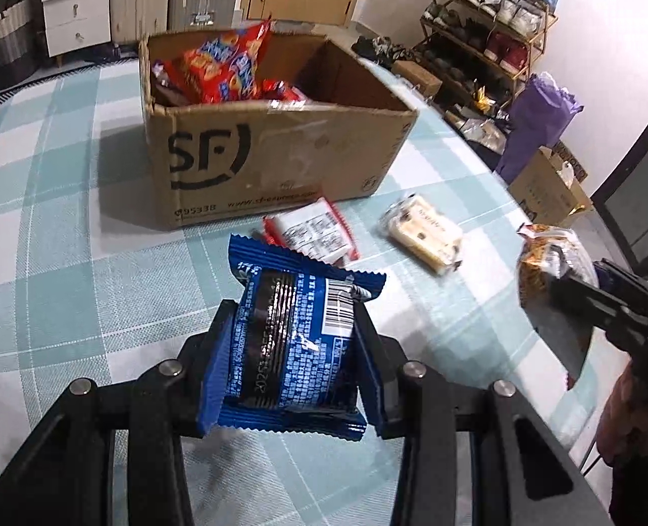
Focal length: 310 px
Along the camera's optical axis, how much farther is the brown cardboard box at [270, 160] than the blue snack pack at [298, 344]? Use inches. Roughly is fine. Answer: It's 5in deeper.
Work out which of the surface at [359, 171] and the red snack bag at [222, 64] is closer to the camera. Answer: Closer: the red snack bag at [222, 64]
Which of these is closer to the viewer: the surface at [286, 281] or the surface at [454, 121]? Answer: The surface at [286, 281] is in front.
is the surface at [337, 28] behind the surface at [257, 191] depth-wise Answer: yes
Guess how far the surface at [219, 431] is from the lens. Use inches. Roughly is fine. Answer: It's about 8in away.
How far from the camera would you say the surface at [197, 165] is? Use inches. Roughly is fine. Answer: I'd say 8in.
